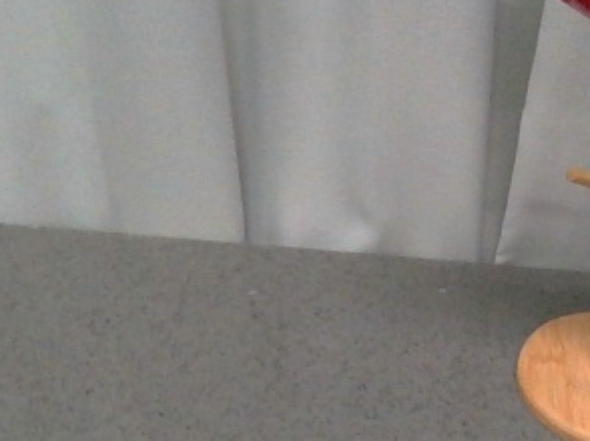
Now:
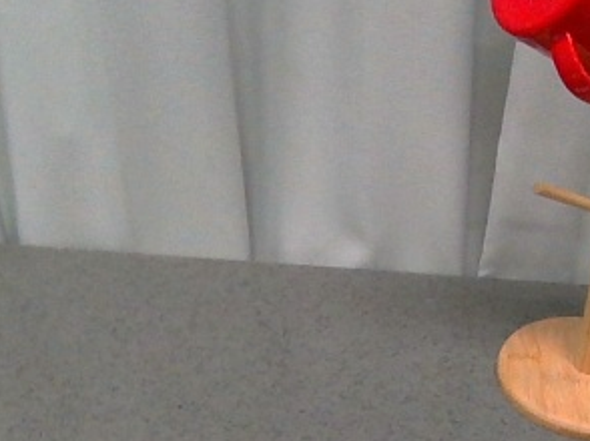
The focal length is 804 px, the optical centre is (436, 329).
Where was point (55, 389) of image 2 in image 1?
[22, 392]
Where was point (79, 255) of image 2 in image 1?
[57, 235]
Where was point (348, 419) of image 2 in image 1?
[349, 431]
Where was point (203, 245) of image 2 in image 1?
[193, 226]
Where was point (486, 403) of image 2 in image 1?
[505, 413]
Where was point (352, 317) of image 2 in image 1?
[355, 310]
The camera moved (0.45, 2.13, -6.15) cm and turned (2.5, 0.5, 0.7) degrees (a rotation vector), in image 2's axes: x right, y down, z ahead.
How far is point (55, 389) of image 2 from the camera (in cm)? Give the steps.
Same point in image 1: (22, 392)
Lens distortion: small
With the camera's turn undone = (22, 392) rotated by (-2.5, -0.5, -0.7) degrees = (12, 433)
Disparity in y = 433 - 389 = 44 px
Pixels from centre = 433 - 329 = 104 px
Depth = (focal length * move down - pixels from centre * move ahead) / disparity = (804 * 2.13 - 104 * (-6.15)) / 44 = (1712.52 - (-639.6)) / 44 = 2352.12 / 44 = 53.5 cm
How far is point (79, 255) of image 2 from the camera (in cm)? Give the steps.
Same point in image 1: (57, 235)
Lens distortion: small
With the camera's turn undone = (57, 235) rotated by (-2.5, -0.5, -0.7) degrees = (49, 275)
Disparity in x = 49 - 79 = -30 px
Pixels from centre = 49 - 436 = -387 px
Depth = (focal length * move right - pixels from centre * move ahead) / disparity = (804 * 0.45 - (-387) * (-6.15)) / (-30) = (361.8 - 2380.05) / (-30) = -2018.25 / (-30) = 67.3 cm
